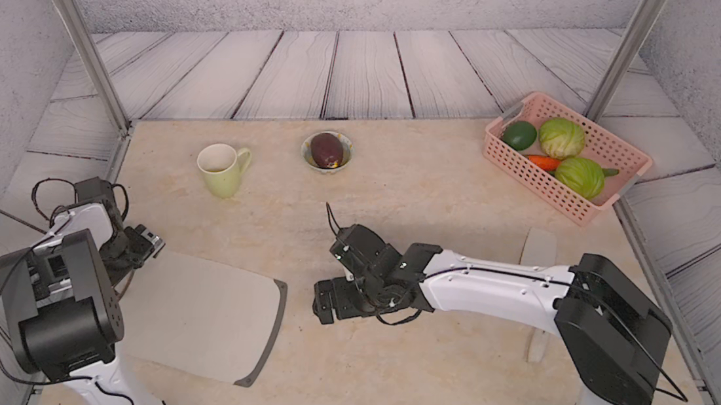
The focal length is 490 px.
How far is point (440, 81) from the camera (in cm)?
118.8
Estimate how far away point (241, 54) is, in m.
1.120
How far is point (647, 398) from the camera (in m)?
0.454
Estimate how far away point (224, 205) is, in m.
1.075
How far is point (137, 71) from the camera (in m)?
1.161
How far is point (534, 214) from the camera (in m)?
1.055
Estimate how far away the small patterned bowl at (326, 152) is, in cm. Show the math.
Edges: (301, 152), (352, 152)
Real size ≈ 11.6 cm
Apparent size = 352 - 301 = 51 px
Distance = focal length · real size / apparent size = 490 · 11.6 / 51 = 111.5 cm
